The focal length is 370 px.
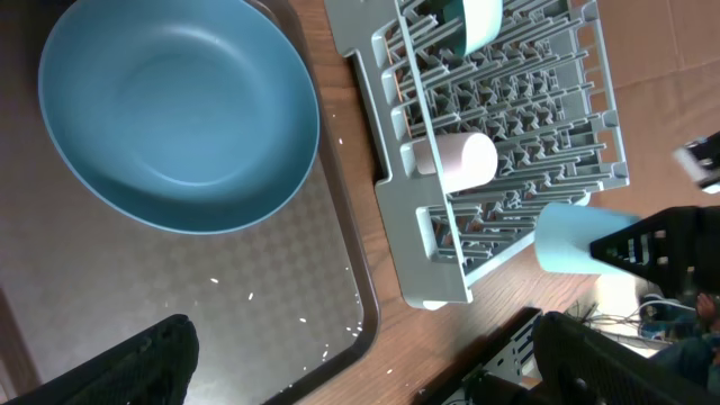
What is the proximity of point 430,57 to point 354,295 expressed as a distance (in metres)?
0.325

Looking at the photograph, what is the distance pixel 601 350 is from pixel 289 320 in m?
0.333

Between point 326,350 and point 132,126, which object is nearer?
point 132,126

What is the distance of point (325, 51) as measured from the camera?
41.5cm

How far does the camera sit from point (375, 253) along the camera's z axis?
1.445 feet

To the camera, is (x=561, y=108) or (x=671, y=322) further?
(x=671, y=322)

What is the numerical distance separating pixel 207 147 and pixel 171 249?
0.310 ft

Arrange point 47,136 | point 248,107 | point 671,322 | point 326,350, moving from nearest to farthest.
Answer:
point 47,136 < point 248,107 < point 326,350 < point 671,322

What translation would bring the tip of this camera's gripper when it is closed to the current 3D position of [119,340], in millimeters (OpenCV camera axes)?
(-190, 74, 190)

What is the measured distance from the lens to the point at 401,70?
1.245ft

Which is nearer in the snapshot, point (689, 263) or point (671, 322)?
point (689, 263)

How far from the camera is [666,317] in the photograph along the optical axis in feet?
8.472

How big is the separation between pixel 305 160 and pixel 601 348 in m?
0.289

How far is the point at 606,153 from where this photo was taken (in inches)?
26.81

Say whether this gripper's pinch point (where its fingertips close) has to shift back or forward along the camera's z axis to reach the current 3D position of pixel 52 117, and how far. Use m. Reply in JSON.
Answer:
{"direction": "forward", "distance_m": 0.147}

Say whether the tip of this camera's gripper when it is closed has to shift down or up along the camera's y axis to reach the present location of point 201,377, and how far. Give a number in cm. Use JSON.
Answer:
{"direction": "down", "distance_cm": 11.9}

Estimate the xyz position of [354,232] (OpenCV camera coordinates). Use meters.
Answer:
(-0.009, 0.033, 0.412)

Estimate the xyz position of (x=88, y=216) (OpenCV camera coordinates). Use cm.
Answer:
(-21.1, 1.0, 27.9)

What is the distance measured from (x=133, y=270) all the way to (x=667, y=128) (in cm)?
89.3

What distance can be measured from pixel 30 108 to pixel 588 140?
0.787m

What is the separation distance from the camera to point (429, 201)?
38.6cm

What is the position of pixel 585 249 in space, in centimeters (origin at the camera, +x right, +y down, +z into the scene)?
(21.6, 4.5, 35.1)

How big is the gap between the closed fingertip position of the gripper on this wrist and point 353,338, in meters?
0.339

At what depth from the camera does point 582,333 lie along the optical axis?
78 millimetres

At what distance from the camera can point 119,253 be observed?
28.9 cm

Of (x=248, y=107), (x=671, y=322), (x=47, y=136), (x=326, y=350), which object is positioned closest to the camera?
(x=47, y=136)

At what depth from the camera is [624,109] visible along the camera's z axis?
2.415 feet
